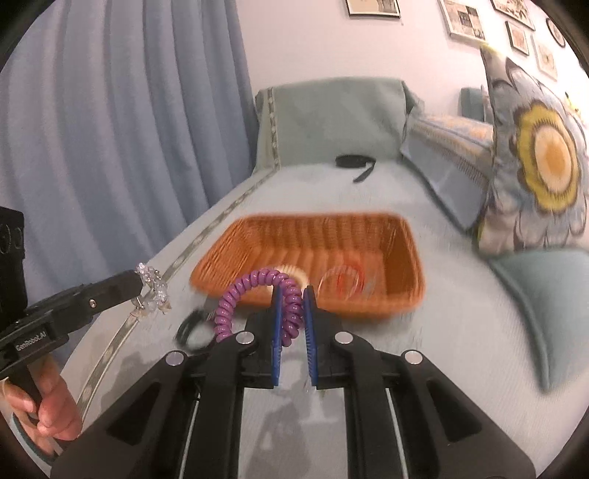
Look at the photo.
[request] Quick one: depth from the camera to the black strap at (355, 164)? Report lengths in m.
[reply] roughly 0.922m
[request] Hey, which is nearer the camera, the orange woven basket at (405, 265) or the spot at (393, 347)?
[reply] the spot at (393, 347)
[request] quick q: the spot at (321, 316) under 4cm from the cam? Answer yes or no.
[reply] no
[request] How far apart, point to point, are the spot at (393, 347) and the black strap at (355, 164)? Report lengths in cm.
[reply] roughly 85.0cm
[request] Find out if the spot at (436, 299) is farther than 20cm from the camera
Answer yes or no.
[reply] yes
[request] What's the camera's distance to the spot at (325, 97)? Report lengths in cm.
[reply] roughly 95.8cm
